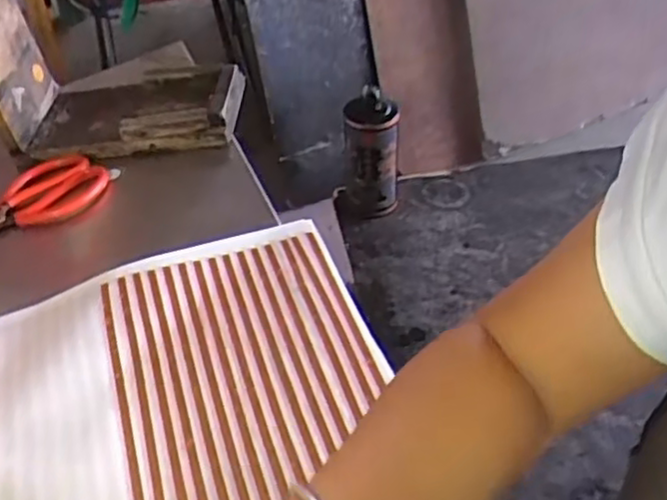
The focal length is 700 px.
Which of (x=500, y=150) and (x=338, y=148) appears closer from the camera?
(x=338, y=148)

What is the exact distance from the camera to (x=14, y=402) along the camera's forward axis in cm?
50.7

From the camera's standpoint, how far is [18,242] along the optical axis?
65.2 centimetres

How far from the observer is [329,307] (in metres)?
0.555

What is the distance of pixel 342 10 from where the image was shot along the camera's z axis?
1720 millimetres

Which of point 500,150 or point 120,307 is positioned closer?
point 120,307

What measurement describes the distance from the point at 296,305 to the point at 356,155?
52.4 cm

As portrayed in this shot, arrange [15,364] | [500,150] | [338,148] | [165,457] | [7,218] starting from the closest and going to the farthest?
1. [165,457]
2. [15,364]
3. [7,218]
4. [338,148]
5. [500,150]

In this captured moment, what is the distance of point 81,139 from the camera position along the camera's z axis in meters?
0.755

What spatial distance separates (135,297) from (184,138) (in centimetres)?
21.7

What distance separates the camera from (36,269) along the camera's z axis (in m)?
0.635

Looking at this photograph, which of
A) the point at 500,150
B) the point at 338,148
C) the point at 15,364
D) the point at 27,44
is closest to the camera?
the point at 15,364

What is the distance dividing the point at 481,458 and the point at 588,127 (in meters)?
1.950

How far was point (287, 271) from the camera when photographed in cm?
59.3

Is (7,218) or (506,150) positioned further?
(506,150)

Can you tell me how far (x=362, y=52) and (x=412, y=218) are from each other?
763 mm

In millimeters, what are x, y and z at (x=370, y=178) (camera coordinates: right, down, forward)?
(57, -109, 1078)

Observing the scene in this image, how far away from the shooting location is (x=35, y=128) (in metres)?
0.775

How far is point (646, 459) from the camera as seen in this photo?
297mm

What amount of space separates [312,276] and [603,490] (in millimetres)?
433

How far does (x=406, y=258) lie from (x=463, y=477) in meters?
0.716

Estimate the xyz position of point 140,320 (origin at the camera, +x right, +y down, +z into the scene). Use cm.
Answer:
(-15.3, 5.6, 55.8)

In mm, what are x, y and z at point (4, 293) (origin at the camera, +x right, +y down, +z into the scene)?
(-289, 38, 619)
